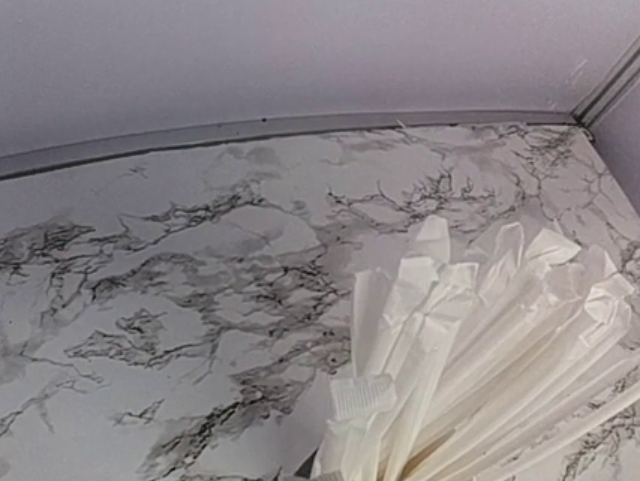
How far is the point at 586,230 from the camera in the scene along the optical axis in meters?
0.552

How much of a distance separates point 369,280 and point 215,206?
0.284 metres

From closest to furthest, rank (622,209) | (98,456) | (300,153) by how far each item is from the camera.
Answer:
1. (98,456)
2. (300,153)
3. (622,209)

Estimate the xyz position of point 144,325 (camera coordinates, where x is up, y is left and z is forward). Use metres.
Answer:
(-0.058, 0.121, 0.332)

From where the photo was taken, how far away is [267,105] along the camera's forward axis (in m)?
0.482

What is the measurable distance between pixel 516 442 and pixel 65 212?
346 millimetres

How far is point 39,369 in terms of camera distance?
0.291 metres

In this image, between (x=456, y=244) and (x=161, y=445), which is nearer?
(x=161, y=445)

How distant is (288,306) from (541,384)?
227 mm

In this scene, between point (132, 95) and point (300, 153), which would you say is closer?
point (132, 95)

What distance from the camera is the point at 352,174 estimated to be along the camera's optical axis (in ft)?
1.545

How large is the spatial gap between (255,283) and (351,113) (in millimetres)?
248

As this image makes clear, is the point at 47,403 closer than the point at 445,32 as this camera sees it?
Yes

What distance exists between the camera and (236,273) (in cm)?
37.8

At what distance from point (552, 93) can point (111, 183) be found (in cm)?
59.5

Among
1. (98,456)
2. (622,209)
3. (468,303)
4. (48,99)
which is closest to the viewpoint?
(468,303)

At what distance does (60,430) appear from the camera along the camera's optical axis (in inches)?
10.85

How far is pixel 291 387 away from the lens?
342 millimetres

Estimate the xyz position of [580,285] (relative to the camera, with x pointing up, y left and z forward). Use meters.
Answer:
(-0.014, -0.091, 0.161)

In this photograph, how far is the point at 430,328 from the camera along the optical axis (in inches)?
5.60

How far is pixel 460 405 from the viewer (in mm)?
197

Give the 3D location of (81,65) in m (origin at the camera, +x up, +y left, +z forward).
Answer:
(0.140, 0.184, 0.350)

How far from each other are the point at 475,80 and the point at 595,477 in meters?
0.451
